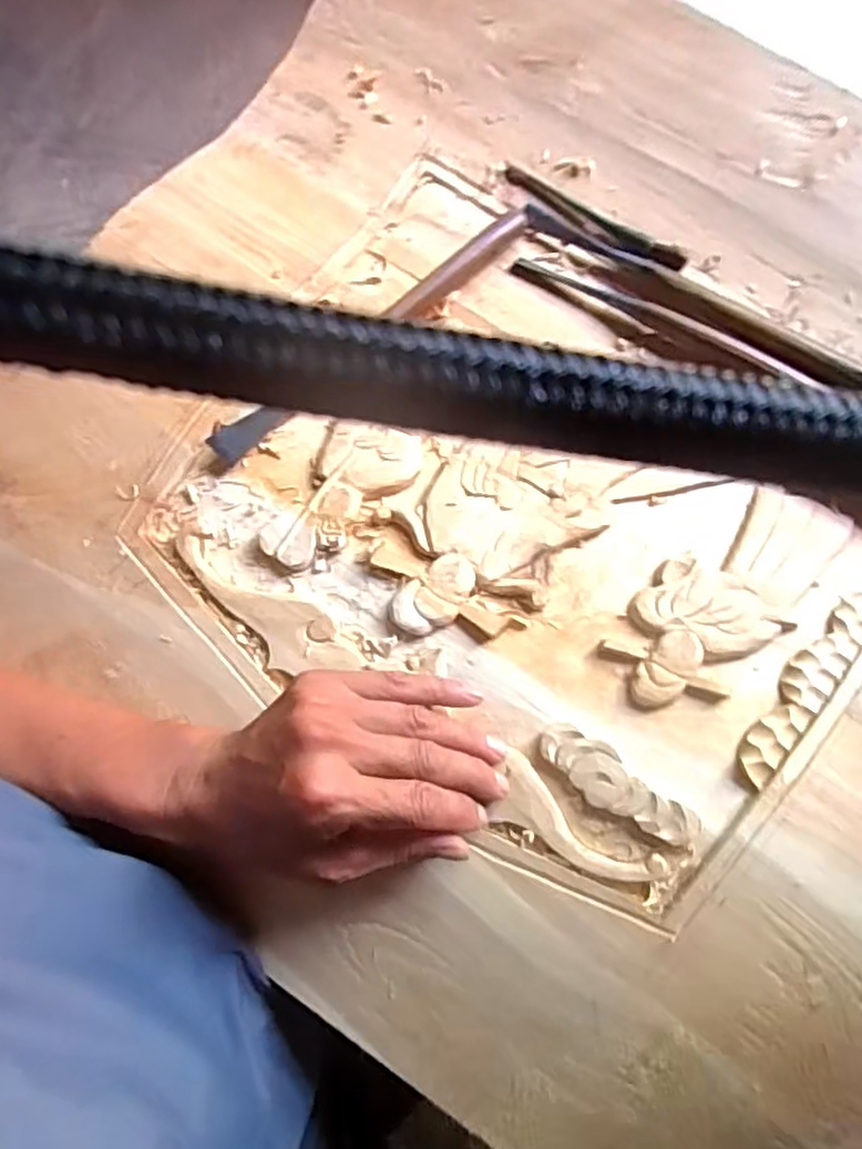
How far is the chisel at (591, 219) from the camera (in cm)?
47.2
